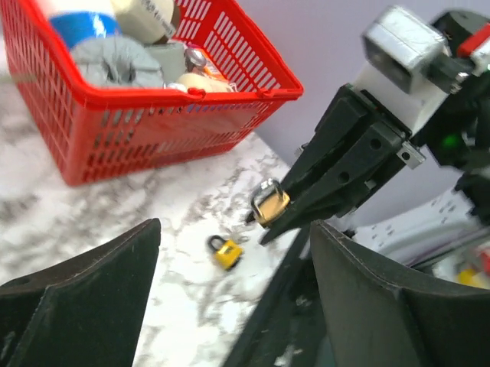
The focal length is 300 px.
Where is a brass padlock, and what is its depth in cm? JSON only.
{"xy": [272, 206], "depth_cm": 22.4}
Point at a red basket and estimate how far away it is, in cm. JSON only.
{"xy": [102, 134], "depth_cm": 37.9}
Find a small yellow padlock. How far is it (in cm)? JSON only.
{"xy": [227, 251], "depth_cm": 55.2}
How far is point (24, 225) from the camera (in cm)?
41.3
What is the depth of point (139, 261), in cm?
12.0
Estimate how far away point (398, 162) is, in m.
0.22
